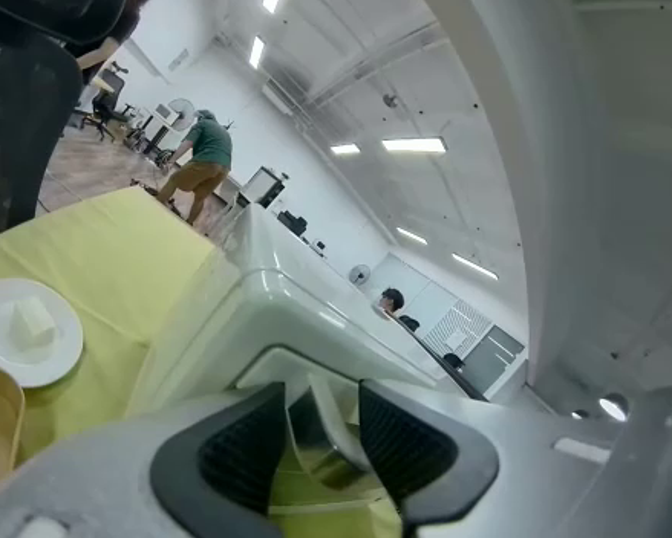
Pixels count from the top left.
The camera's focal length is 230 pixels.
Q: In the actual world, the surface at (x=495, y=291) is how far from the surface at (x=187, y=97)? Use feet. Spell it out.
A: Twenty-six feet.
Q: how far is it the surface at (x=195, y=437) to the surface at (x=244, y=136)
Use feet. Spell it out.
A: Twenty feet.
Q: How far away from the viewer does the surface at (x=495, y=291) sit? Use feet. Spell it out.
A: Fifteen feet.
